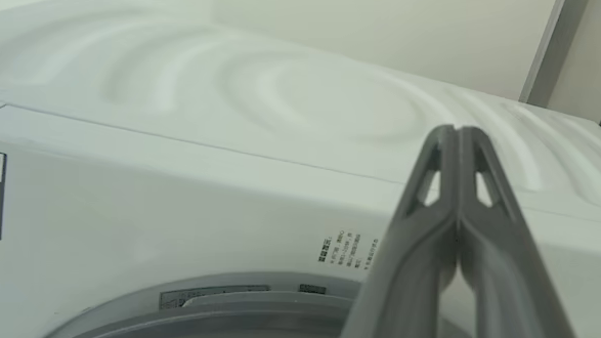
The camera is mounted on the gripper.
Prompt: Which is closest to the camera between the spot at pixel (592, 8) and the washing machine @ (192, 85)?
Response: the washing machine @ (192, 85)

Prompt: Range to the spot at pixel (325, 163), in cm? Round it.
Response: roughly 40 centimetres

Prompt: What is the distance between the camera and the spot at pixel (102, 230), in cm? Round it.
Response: roughly 37 centimetres

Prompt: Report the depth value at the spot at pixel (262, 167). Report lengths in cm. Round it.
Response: roughly 38 centimetres

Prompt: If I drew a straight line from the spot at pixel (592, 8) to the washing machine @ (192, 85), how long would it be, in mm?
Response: roughly 729 millimetres

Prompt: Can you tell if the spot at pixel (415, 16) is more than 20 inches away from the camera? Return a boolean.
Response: true

